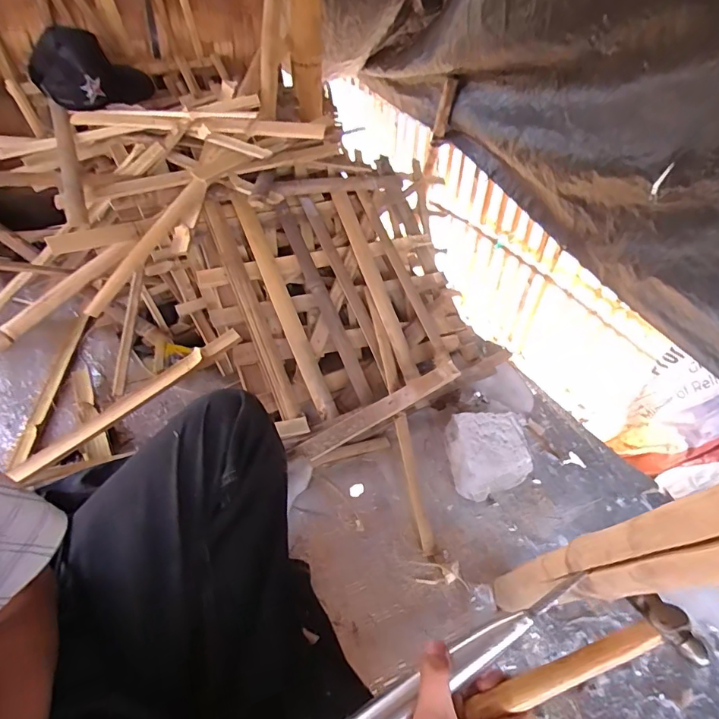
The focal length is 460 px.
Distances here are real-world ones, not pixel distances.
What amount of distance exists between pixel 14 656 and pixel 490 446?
630 mm

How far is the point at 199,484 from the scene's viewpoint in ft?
1.665

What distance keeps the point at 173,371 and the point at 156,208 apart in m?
0.325

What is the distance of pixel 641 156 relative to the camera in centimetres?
106.5

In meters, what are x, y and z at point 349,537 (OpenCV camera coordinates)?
(-0.015, 0.267, 0.691)

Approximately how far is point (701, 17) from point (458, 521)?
1.134 m

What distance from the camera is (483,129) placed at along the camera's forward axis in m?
1.727

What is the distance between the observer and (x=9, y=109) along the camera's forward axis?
105.2 cm

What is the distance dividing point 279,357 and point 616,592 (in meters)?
0.608

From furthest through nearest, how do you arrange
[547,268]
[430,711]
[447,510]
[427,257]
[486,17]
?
[547,268] → [486,17] → [427,257] → [447,510] → [430,711]

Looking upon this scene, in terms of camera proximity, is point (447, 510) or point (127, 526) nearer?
point (127, 526)

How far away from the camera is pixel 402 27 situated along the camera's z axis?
5.978 feet

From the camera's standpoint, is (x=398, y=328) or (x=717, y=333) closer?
(x=398, y=328)

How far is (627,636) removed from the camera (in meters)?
0.377

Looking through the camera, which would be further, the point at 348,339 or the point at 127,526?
the point at 348,339

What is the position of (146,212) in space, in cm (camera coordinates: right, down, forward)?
(-40.0, -27.5, 87.5)

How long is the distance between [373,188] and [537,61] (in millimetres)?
800

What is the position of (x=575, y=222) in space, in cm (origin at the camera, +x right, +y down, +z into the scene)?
(65.4, -41.5, 140.6)

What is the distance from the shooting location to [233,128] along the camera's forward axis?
879 millimetres

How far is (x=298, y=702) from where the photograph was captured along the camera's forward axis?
468 millimetres

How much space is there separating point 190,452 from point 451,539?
41.1 cm

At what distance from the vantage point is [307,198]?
946 millimetres

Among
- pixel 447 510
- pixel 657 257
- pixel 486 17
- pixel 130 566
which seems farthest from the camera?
pixel 486 17
